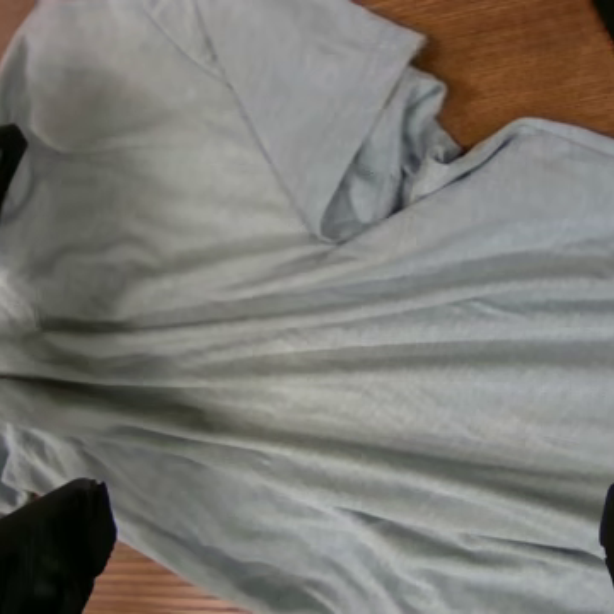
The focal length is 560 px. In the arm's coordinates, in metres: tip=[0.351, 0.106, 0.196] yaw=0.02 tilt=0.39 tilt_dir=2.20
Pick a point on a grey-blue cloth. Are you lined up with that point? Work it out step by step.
Grey-blue cloth: pixel (355, 333)
Where the gripper would land: (447, 329)
Error right in the picture ≈ -0.050 m
Error up in the picture ≈ -0.004 m
Picture right, in the arm's axes = (cos(yaw), sin(yaw)) = (cos(0.02), sin(0.02)) = (1.000, 0.020)
Picture up, in the arm's axes = (-sin(yaw), cos(yaw)) = (-0.020, 1.000)
Move = error right × picture right + error up × picture up = -0.050 × (1.000, 0.020) + (-0.004) × (-0.020, 1.000) = (-0.050, -0.005) m
Target = tip + move = (0.351, 0.106) + (-0.050, -0.005) = (0.301, 0.101) m
Length of the move = √((-0.050)² + (-0.005)²) = 0.050 m
Lined up (within 0.02 m)? 0.050 ≥ 0.02, so no
